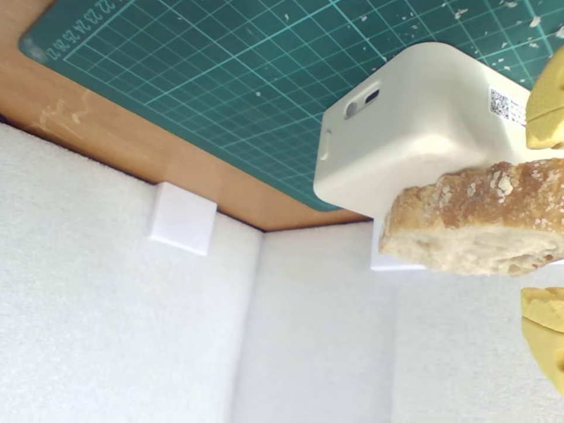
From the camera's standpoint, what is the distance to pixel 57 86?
342 mm

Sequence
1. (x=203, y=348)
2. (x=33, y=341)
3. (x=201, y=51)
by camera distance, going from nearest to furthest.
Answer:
(x=201, y=51) → (x=33, y=341) → (x=203, y=348)

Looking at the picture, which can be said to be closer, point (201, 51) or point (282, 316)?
point (201, 51)

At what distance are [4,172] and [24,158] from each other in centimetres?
2.2

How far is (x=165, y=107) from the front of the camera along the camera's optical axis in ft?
1.103

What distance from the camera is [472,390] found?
1.183 ft

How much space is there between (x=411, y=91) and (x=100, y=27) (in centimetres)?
18.4

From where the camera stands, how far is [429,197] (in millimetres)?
237

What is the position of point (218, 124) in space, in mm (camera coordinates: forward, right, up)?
(347, -50, 69)

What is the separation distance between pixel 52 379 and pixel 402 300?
336mm

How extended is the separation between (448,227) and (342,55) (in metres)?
0.113

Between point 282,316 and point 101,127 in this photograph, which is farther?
point 282,316

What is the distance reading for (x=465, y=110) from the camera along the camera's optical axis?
219 mm

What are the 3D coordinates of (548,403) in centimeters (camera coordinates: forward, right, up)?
(31.9, 19.9, -14.4)

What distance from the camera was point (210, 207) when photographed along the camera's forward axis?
1.760 feet

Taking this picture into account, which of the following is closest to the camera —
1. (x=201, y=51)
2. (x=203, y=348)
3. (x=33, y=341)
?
(x=201, y=51)

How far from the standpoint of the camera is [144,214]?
19.18 inches

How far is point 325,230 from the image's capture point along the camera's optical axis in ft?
1.761

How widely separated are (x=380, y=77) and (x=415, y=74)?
0.095ft

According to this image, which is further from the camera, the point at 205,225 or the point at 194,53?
the point at 205,225

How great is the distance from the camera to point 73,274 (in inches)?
16.71

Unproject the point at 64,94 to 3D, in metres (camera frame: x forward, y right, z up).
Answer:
(0.353, -0.171, 0.092)

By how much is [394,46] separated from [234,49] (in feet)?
0.302
